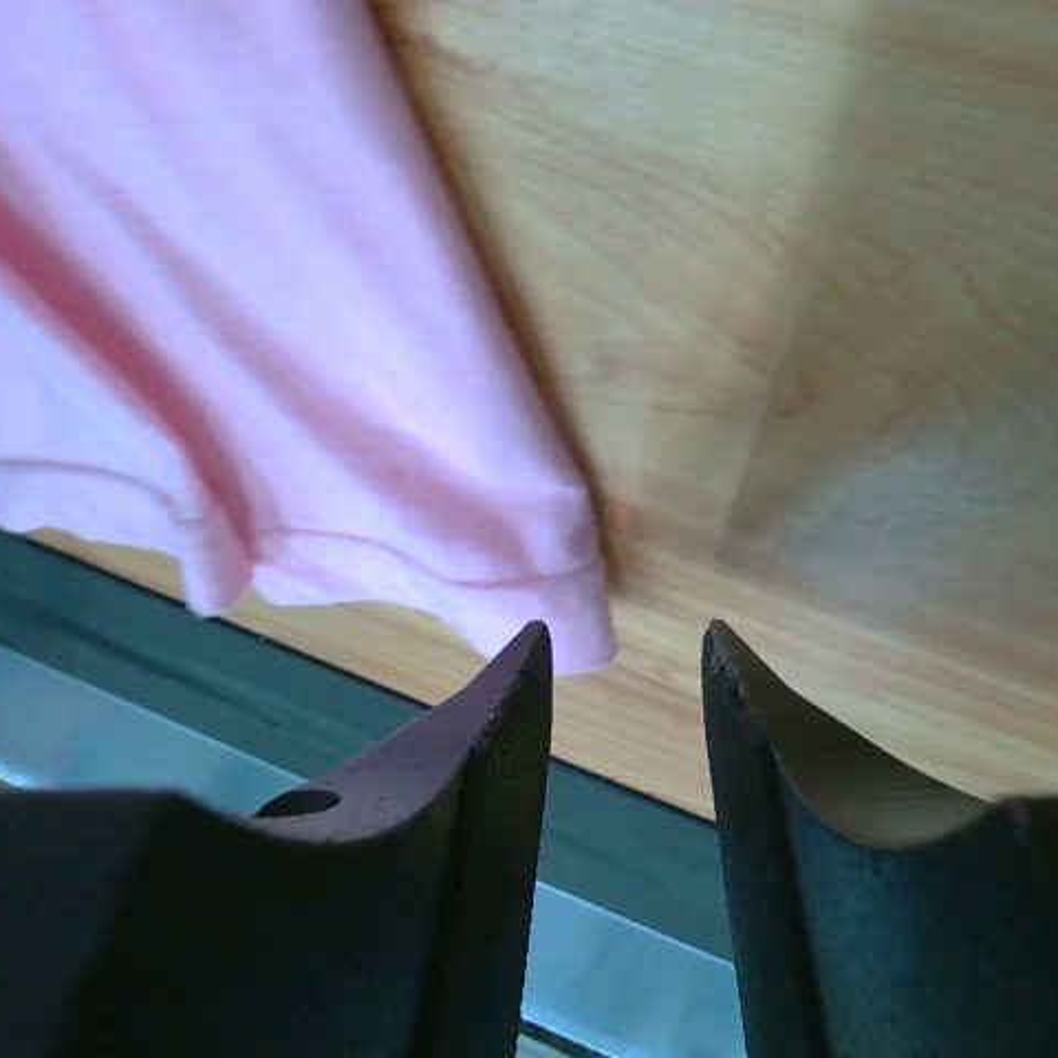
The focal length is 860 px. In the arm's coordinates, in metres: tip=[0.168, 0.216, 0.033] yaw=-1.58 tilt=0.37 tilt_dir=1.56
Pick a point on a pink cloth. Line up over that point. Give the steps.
Pink cloth: at (230, 353)
Where the gripper would land: (666, 558)
Error right in the image ≈ -0.084 m
Error up in the image ≈ 0.029 m
Image right, in the arm's axes = (cos(yaw), sin(yaw)) = (cos(-1.58), sin(-1.58)) = (-0.009, -1.000)
Image up, in the arm's axes = (-sin(yaw), cos(yaw)) = (1.000, -0.009)
Move = error right × image right + error up × image up = -0.084 × (-0.009, -1.000) + 0.029 × (1.000, -0.009) = (0.030, 0.084) m
Target = tip + move = (0.168, 0.216) + (0.030, 0.084) = (0.198, 0.300) m
Length of the move = √(0.030² + 0.084²) = 0.089 m
Lined up before the move (within 0.02 m)? 0.089 ≥ 0.02, so no
